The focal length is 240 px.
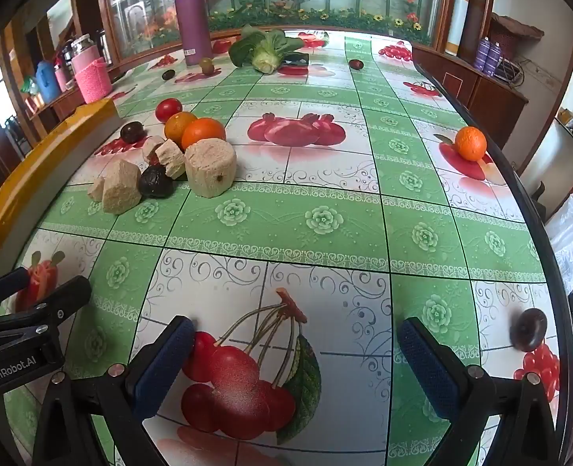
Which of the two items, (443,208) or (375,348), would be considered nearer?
(375,348)

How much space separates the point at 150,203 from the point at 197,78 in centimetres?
29.9

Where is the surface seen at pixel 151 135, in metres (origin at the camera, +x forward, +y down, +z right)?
(0.221, -0.108, -0.147)

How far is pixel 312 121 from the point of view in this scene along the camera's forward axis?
21.6 centimetres

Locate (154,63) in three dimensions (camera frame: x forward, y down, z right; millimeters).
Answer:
(478, -474, -367)

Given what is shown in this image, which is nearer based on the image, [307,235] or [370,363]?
[370,363]

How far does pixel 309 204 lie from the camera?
0.504 ft

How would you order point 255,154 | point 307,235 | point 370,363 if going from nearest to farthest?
point 370,363, point 307,235, point 255,154

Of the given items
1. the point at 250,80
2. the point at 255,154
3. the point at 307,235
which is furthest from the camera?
the point at 250,80

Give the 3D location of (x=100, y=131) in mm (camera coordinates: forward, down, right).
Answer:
(222, -133, -237)

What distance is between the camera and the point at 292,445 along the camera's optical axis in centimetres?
7.6

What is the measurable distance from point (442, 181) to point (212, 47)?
569 millimetres

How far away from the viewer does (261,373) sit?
9.6cm

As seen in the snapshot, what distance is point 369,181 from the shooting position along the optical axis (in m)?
0.166

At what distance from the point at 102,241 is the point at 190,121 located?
124 millimetres

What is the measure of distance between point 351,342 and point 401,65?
0.531m

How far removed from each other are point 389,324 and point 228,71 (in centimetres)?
42.4

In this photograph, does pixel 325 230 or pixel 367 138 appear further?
pixel 367 138

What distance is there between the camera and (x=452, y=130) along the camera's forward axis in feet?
0.739

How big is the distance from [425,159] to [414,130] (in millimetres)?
51

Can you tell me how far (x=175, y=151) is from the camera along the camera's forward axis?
149 millimetres

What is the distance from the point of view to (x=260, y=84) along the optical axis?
0.930 ft

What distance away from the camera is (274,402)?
3.47 inches
